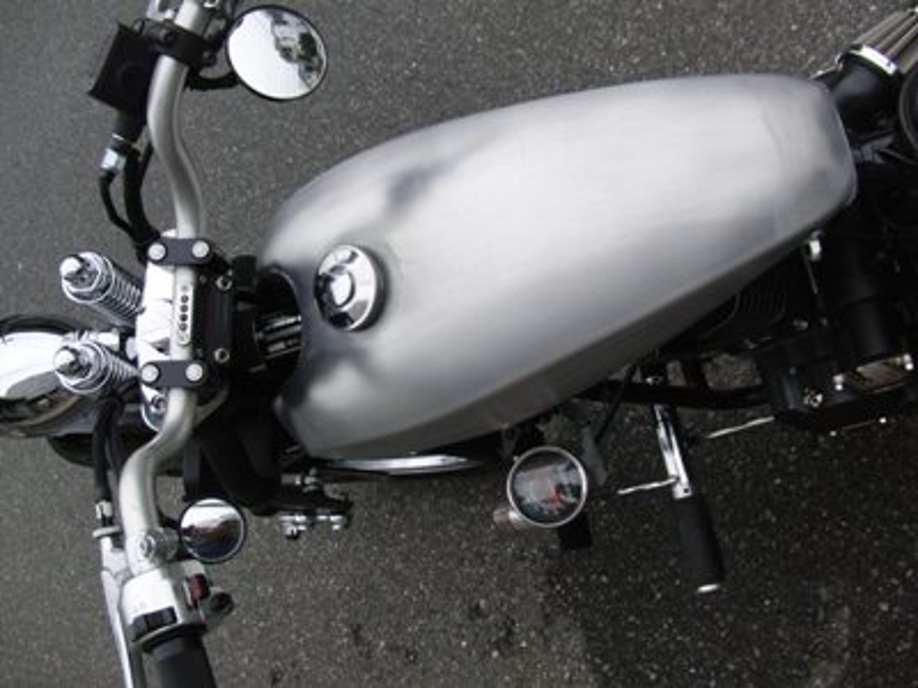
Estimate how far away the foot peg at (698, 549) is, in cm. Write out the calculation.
Opposite edges: (686, 497), (712, 592)
Real size ≈ 11.5 cm
Apparent size = √((712 - 686)² + (592 - 497)²) = 98 px
Focal length ≈ 980 px
Depth = focal length · real size / apparent size = 980 · 11.5 / 98 = 115.0 cm
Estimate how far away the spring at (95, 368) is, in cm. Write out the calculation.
Opposite edges: (53, 369), (136, 369)
Real size ≈ 7.3 cm
Apparent size = 136 - 53 = 83 px
Depth = focal length · real size / apparent size = 980 · 7.3 / 83 = 86.2 cm
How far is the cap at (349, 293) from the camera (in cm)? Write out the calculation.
Opposite edges: (349, 245), (349, 331)
Real size ≈ 6.7 cm
Apparent size = 331 - 245 = 86 px
Depth = focal length · real size / apparent size = 980 · 6.7 / 86 = 76.3 cm
